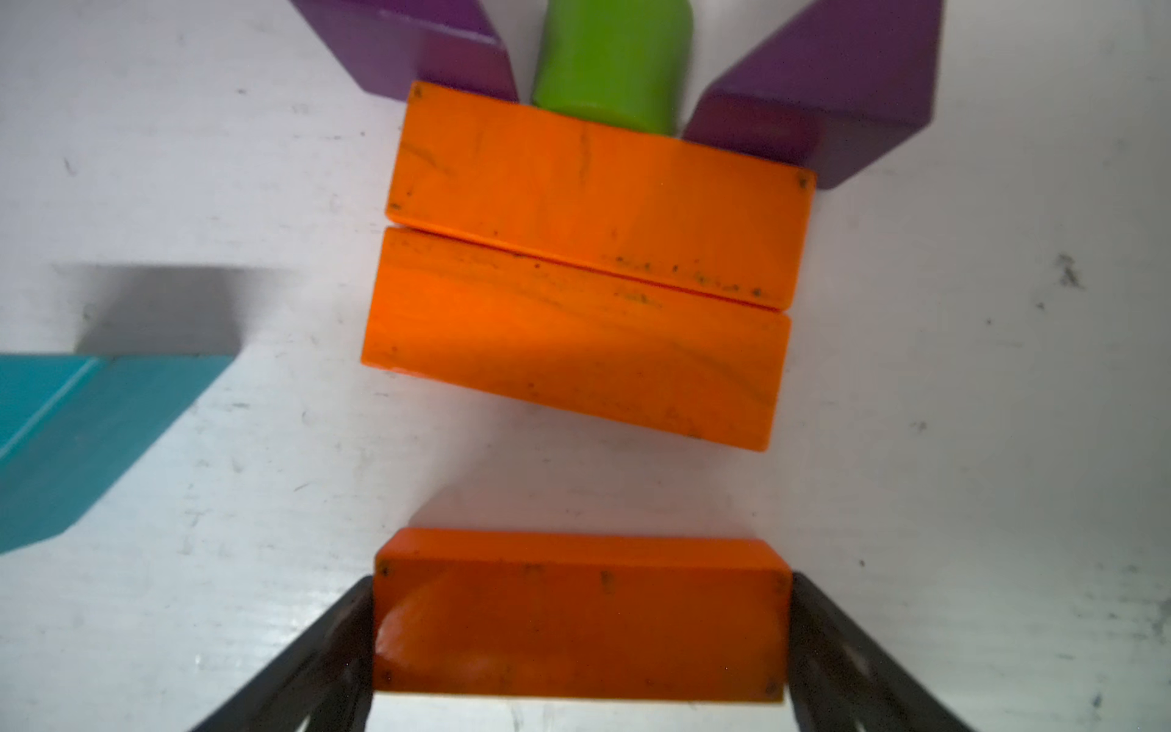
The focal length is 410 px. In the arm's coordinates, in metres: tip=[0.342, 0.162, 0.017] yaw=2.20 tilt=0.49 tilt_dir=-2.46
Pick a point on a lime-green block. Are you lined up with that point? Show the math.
Lime-green block: at (612, 63)
Where the gripper would land: (584, 597)
Error right in the picture ≈ 0.005 m
Error up in the picture ≈ 0.109 m
Picture right, in the arm's axes = (cos(yaw), sin(yaw)) = (cos(2.20), sin(2.20)) = (-0.589, 0.808)
Picture up, in the arm's axes = (-sin(yaw), cos(yaw)) = (-0.808, -0.589)
Move = error right × picture right + error up × picture up = 0.005 × (-0.589, 0.808) + 0.109 × (-0.808, -0.589) = (-0.091, -0.060) m
New position = tip + move = (0.342, 0.162) + (-0.091, -0.060) = (0.251, 0.102) m
Distance to move = √((-0.091)² + (-0.060)²) = 0.109 m
Lined up (within 0.02 m)? 0.109 ≥ 0.02, so no
